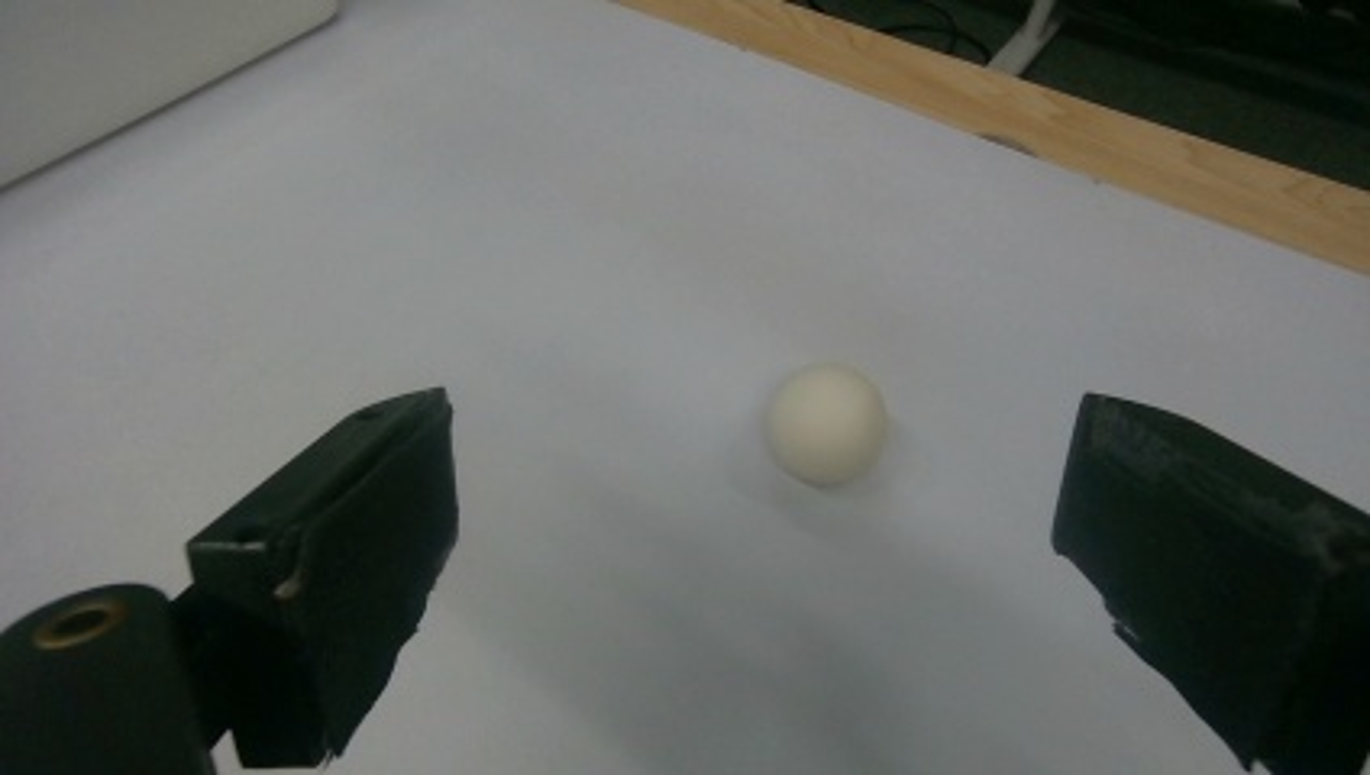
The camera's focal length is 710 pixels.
What depth does the camera see the cream-white ball at?
(1) 8.8 in (2) 18.8 in (3) 40.2 in
1
From this photo, how wide is the cream-white ball?
(1) 0.8 in (2) 0.2 in (3) 0.4 in (4) 1.5 in
4
